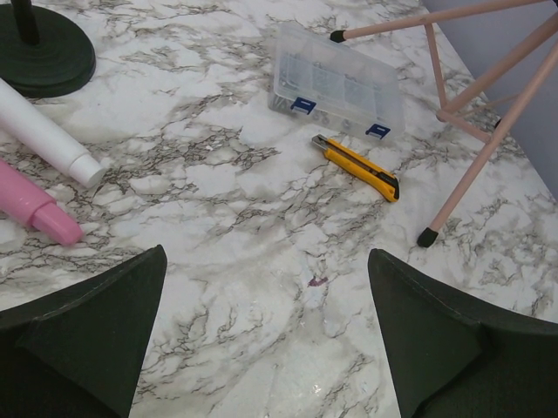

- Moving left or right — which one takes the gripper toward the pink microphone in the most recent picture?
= left
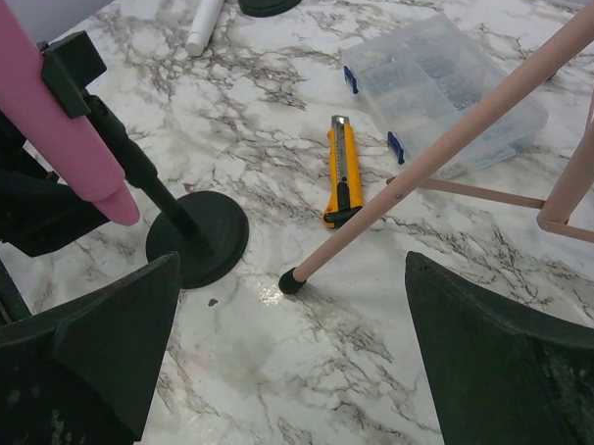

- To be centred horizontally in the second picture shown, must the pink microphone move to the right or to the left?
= right
